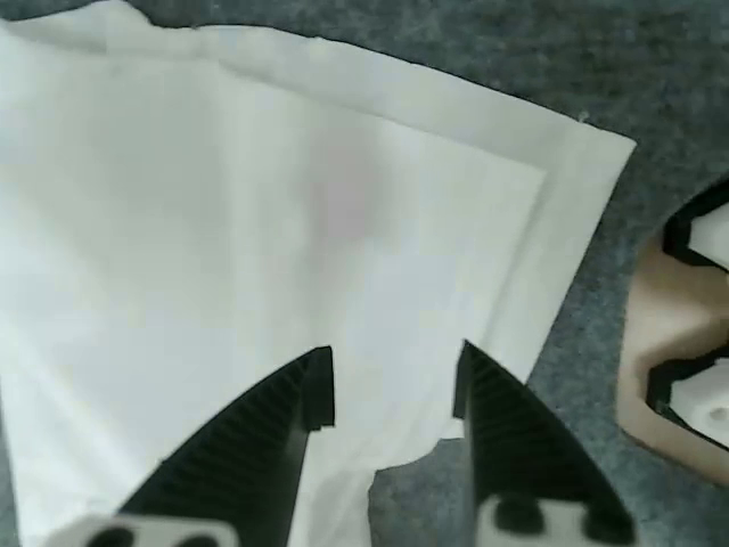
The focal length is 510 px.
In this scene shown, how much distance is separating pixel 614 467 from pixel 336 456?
0.335 ft

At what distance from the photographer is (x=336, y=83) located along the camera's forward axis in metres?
0.167

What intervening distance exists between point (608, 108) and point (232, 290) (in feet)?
0.454

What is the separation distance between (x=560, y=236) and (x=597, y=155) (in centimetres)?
2.7

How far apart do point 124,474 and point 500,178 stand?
0.604ft

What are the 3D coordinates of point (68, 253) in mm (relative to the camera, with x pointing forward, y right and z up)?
(190, -108, 8)

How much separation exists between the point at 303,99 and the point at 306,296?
2.64 inches

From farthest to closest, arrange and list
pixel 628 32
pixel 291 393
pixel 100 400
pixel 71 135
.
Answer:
1. pixel 100 400
2. pixel 71 135
3. pixel 628 32
4. pixel 291 393

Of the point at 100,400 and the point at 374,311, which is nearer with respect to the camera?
the point at 374,311

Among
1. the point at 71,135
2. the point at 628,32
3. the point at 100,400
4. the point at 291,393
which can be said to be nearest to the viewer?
the point at 291,393

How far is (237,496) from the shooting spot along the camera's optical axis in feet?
0.276

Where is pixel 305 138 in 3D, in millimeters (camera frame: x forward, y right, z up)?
(172, -19, 45)

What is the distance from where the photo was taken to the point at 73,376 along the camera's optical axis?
202 millimetres

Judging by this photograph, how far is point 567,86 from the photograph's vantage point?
160 mm

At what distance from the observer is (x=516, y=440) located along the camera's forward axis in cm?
9.3

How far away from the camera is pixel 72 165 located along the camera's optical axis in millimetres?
182

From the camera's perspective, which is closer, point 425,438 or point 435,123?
point 435,123

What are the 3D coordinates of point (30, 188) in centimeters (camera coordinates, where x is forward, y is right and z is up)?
(18.6, -12.0, 3.1)

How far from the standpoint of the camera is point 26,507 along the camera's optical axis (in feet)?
0.714

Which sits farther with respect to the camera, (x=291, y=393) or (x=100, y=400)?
(x=100, y=400)

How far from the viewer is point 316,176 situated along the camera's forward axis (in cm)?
17.4

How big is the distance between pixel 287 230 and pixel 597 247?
4.06 inches

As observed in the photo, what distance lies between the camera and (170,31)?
169mm
